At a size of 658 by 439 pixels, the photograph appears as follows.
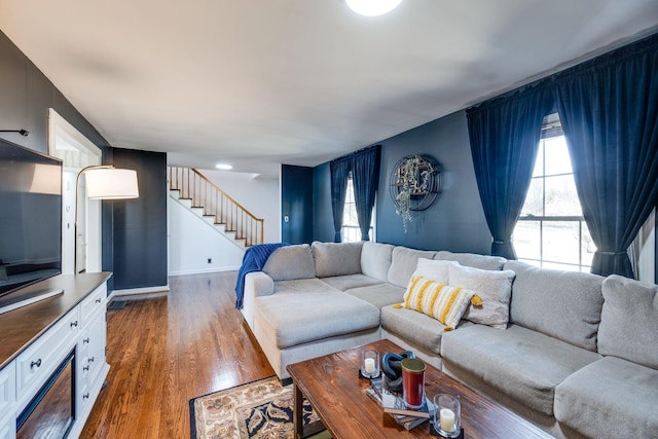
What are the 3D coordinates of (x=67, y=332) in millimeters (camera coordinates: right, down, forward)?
(-1376, 595, 1489)

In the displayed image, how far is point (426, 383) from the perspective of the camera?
1.40 metres

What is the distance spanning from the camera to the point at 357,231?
4898mm

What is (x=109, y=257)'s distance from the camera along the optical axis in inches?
163

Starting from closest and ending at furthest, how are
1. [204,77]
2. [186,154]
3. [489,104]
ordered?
[204,77], [489,104], [186,154]

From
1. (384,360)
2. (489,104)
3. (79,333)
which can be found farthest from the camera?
(489,104)

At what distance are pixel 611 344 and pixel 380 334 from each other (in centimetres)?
149

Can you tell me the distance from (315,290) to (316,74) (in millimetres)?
1980

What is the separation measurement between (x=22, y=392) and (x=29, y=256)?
844 millimetres

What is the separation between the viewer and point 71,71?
2123 mm

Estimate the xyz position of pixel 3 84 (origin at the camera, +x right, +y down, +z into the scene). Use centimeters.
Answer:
(-197, -81, 171)

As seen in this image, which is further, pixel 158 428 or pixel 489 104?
pixel 489 104

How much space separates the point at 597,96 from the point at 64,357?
11.7ft

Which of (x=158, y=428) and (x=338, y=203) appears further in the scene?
(x=338, y=203)

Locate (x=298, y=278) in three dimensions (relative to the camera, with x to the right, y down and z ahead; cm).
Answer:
(-36, 70, 337)

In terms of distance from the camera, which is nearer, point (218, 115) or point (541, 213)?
point (541, 213)

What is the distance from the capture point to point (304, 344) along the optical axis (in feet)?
7.21

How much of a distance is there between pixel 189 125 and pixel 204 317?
2.33 m

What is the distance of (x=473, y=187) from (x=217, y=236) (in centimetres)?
562

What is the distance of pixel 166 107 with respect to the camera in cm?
279

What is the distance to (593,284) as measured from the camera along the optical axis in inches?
68.0

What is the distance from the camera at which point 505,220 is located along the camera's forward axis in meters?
2.51

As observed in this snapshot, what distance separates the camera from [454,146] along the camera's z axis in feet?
9.98
